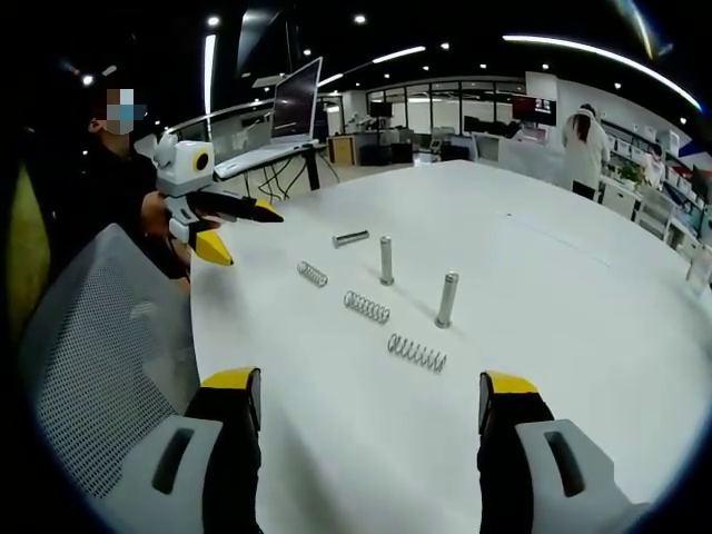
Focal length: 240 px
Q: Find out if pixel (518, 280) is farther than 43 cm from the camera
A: No.
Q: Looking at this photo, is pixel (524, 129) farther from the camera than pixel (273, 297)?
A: Yes.
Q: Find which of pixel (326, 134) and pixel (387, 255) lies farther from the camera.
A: Pixel (326, 134).
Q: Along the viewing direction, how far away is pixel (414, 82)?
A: 441.3 cm.
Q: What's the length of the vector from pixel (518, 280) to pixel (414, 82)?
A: 637.8 cm.
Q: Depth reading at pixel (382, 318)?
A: 23.0 cm.
